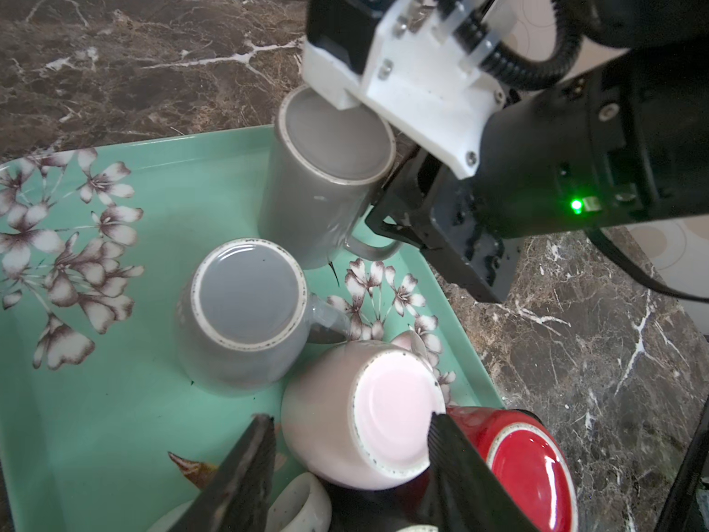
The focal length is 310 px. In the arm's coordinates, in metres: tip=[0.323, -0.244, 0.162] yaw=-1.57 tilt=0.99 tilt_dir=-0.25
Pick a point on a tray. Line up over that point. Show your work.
Tray: pixel (129, 386)
Going straight down, the gripper lands at: (287, 428)
Offset right in the image ≈ -0.096 m
Offset up in the image ≈ 0.022 m
Image right, in the arm's axes = (cos(yaw), sin(yaw)) = (cos(-1.57), sin(-1.57)) = (0.001, -1.000)
Image up, in the arm's axes = (-sin(yaw), cos(yaw)) = (1.000, 0.001)
Move = offset right · image right + offset up · image up = -0.096 · (0.001, -1.000) + 0.022 · (1.000, 0.001) = (0.022, 0.096) m
Goal = tip + move = (0.323, -0.244) + (0.022, 0.096) = (0.345, -0.148) m
Length of the move = √(0.022² + 0.096²) = 0.098 m
Lined up before moving (within 0.02 m)? 0.098 ≥ 0.02, so no
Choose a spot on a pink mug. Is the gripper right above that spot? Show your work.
Pink mug: pixel (391, 401)
Going straight down, the gripper lands at: (287, 428)
Offset right in the image ≈ 0.037 m
Offset up in the image ≈ 0.011 m
Image right, in the arm's axes = (cos(yaw), sin(yaw)) = (cos(-1.57), sin(-1.57)) = (0.001, -1.000)
Image up, in the arm's axes = (-sin(yaw), cos(yaw)) = (1.000, 0.001)
Move = offset right · image right + offset up · image up = 0.037 · (0.001, -1.000) + 0.011 · (1.000, 0.001) = (0.011, -0.037) m
Goal = tip + move = (0.323, -0.244) + (0.011, -0.037) = (0.334, -0.281) m
Length of the move = √(0.011² + (-0.037)²) = 0.039 m
Lined up (within 0.02 m)? 0.039 ≥ 0.02, so no
